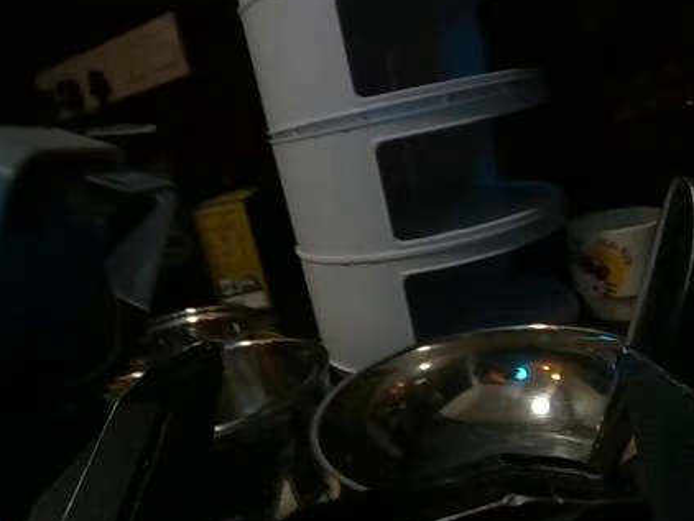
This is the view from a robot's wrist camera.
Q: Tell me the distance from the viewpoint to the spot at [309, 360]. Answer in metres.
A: 0.442m.
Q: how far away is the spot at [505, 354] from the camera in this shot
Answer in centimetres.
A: 35.8cm.
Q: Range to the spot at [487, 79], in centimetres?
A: 47.2cm.
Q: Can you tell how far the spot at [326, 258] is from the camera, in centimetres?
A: 51.9cm.
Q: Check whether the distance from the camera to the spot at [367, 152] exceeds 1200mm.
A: Nope.
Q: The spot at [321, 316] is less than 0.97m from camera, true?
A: Yep.
